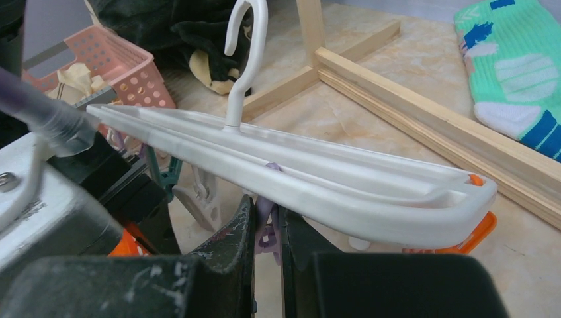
What's the range from the camera to the spot at (511,14)?
[A] 33.0 cm
[B] 21.7 cm
[C] 14.2 cm

A

Say which is nearer to the lens: the spot at (382,236) or the spot at (31,67).
[A] the spot at (382,236)
[B] the spot at (31,67)

A

Could you estimate how far the spot at (401,163) is from the camera?
[A] 32.0 cm
[B] 15.2 cm

B

How far off is the spot at (249,28) from whoever took this picture?
[A] 46.3 cm
[B] 25.3 cm
[C] 84.9 cm
[D] 13.8 cm

A

In the actual world, the spot at (450,32) is how far from the spot at (382,236)?
[A] 41.1 cm
[B] 19.2 cm

A

Estimate the distance between the camera and the spot at (246,165).
[A] 5.6 cm
[B] 12.1 cm
[C] 2.6 cm
[D] 26.2 cm

B

the depth at the spot at (450,32)?
[A] 26.2 cm
[B] 17.8 cm
[C] 56.6 cm
[D] 38.5 cm

D

